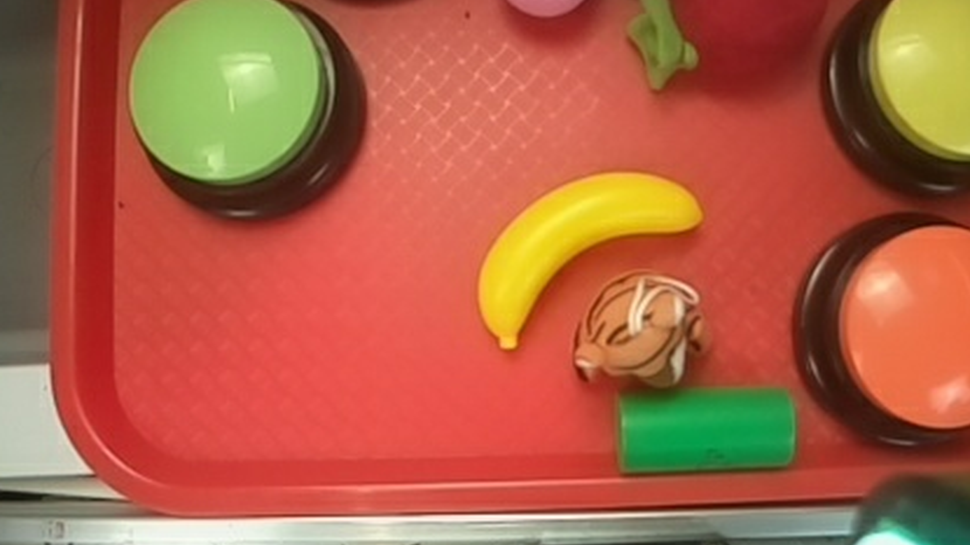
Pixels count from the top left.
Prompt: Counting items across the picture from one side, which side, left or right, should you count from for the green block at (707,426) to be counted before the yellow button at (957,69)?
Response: Left.

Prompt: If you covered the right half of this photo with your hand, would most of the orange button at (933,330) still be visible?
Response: No.

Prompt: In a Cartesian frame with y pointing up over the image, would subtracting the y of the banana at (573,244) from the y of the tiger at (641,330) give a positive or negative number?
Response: Negative.

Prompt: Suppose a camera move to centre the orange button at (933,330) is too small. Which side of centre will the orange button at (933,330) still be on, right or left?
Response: Right.

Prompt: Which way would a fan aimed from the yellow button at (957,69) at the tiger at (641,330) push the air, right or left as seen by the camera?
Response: Left.

